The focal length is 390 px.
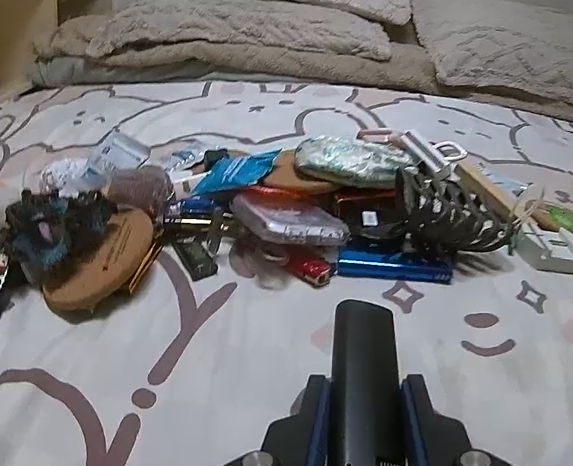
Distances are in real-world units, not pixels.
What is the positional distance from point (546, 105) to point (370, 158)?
2.357 feet

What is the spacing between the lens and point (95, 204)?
25.4cm

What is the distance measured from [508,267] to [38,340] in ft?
1.141

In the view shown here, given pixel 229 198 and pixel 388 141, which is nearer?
pixel 229 198

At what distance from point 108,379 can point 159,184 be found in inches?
6.57

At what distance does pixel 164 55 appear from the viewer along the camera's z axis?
2.420ft

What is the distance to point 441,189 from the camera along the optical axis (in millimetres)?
281

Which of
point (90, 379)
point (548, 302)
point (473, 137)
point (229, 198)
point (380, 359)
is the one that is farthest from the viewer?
point (473, 137)

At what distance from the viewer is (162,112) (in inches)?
23.12

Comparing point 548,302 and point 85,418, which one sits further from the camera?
point 548,302

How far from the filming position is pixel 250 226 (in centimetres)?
26.6

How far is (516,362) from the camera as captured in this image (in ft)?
0.629

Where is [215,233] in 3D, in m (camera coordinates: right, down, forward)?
(-0.053, -0.001, 0.290)

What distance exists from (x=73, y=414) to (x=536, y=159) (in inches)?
24.29

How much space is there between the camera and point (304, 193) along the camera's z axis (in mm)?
316

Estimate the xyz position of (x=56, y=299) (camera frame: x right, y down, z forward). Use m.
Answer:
(-0.159, 0.038, 0.231)

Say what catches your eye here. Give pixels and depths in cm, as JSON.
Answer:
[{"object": "blue flat case", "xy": [395, 269], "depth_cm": 26.2}, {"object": "clutter", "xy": [265, 221], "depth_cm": 25.9}]

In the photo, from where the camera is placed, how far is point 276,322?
230 millimetres
